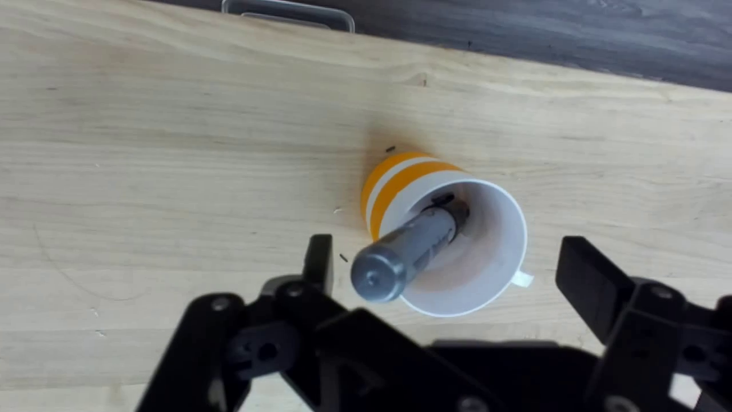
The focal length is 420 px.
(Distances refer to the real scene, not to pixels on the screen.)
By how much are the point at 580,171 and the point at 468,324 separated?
14.1 centimetres

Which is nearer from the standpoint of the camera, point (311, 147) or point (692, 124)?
point (311, 147)

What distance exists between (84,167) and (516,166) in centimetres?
26.6

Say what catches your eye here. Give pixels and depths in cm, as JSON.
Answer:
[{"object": "grey pen", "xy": [412, 246], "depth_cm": 16.0}]

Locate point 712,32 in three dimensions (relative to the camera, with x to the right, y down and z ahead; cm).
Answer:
(107.7, -54.9, 131.8)

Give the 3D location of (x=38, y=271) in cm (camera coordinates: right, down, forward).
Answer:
(-19.1, 3.7, 24.3)

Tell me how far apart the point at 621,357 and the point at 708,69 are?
5.663ft

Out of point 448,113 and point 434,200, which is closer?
point 434,200

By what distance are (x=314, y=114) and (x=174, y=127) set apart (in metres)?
0.079

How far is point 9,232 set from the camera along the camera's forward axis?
0.766ft

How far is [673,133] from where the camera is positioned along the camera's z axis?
12.23 inches

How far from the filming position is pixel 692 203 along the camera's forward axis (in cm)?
33.6

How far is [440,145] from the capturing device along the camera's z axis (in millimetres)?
273

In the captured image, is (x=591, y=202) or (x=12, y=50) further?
(x=591, y=202)

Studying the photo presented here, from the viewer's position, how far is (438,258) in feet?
0.868

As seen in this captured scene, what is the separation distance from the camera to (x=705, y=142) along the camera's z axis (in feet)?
1.049

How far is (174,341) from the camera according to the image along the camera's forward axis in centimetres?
9.3

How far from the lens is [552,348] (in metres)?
0.096
